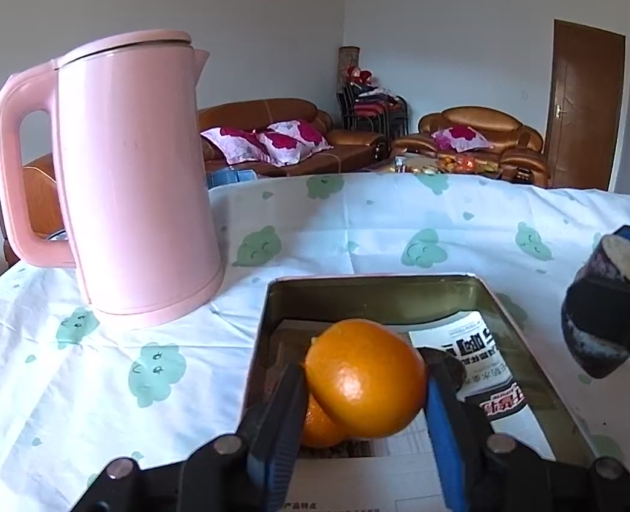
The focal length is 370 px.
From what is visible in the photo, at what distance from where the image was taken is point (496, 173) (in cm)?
220.2

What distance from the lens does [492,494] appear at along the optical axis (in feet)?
0.192

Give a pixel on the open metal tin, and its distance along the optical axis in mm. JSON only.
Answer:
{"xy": [375, 285], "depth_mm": 252}

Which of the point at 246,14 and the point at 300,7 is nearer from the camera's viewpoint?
the point at 246,14

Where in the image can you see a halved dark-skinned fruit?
(598, 344)

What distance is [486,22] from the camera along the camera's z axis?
3250 millimetres

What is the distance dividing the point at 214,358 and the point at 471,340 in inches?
7.07

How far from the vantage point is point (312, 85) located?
388.1 centimetres

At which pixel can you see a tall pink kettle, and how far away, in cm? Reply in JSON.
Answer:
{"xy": [133, 169], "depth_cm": 24.5}

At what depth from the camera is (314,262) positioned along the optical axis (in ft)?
1.204

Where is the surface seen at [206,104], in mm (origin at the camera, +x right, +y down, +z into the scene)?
(-916, -1239, 2775)

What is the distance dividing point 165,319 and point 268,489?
0.801ft

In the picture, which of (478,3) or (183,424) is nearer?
(183,424)

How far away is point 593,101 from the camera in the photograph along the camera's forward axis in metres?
2.954

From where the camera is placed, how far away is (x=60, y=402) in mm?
199

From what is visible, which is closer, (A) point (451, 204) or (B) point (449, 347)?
(B) point (449, 347)

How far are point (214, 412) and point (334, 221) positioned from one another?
25.5cm

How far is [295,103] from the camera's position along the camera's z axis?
3384mm

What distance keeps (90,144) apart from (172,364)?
0.169 metres

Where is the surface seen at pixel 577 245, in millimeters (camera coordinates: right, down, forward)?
(335, -19, 388)
